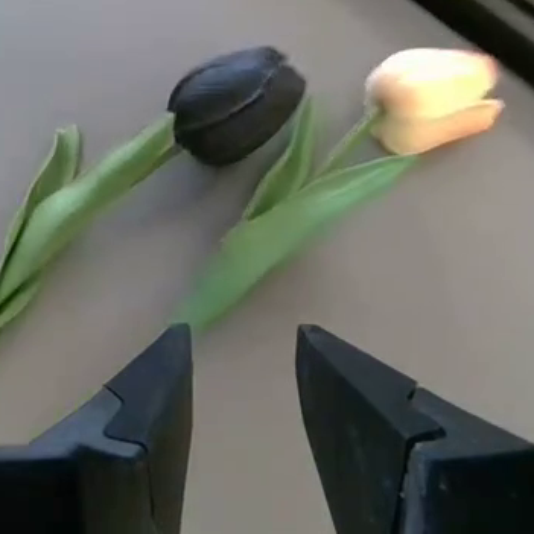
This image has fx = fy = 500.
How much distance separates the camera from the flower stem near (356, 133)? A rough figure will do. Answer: 18 cm
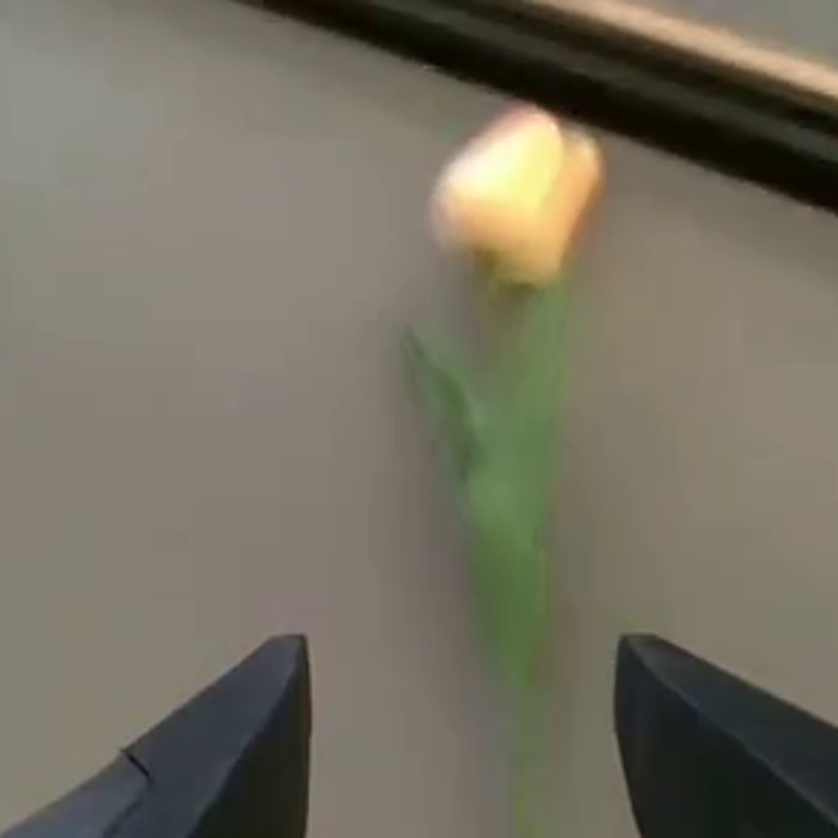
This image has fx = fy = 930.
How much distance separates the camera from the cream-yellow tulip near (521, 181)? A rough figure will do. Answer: 23 cm
